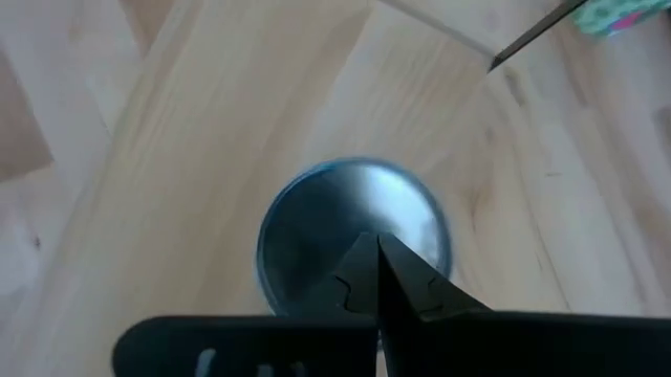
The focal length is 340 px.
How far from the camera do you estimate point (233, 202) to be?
209 mm

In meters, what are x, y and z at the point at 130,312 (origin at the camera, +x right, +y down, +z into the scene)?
(-0.126, 0.074, 0.204)

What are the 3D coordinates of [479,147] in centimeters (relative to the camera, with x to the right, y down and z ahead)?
(11.0, -3.4, 26.3)

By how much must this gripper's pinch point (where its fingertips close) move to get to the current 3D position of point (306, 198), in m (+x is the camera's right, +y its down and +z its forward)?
(-0.021, -0.016, 0.008)

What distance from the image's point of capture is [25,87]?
0.826 feet

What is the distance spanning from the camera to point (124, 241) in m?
0.21

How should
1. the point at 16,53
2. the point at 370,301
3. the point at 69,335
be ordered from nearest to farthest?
the point at 370,301 → the point at 69,335 → the point at 16,53

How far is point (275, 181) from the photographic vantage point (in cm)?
21.0

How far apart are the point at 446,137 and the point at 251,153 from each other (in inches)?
4.85

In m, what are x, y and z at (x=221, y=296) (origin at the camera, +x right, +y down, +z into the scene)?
(-0.071, 0.065, 0.206)

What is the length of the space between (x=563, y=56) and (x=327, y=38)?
19.5 centimetres

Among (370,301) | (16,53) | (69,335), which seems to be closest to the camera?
(370,301)

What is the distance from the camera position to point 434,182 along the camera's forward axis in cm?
26.0

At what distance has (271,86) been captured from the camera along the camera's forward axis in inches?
8.40

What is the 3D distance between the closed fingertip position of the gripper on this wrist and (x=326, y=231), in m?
0.02

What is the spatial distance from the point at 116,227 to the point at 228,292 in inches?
3.10

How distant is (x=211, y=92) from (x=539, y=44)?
0.830 feet

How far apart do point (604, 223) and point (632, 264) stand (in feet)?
0.13

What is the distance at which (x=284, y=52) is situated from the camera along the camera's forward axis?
8.46 inches

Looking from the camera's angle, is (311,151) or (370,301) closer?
(370,301)

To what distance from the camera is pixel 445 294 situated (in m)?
0.07

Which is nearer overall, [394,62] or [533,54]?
[394,62]

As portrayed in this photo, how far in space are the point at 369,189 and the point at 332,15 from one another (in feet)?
0.50

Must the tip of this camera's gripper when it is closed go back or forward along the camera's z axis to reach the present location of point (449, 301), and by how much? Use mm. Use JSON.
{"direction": "back", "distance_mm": 46}

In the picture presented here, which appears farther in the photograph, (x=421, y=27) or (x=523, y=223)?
(x=523, y=223)

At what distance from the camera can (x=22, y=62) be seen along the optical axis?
0.25m

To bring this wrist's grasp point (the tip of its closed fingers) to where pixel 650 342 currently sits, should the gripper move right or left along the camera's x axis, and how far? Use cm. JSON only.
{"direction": "right", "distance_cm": 2.1}
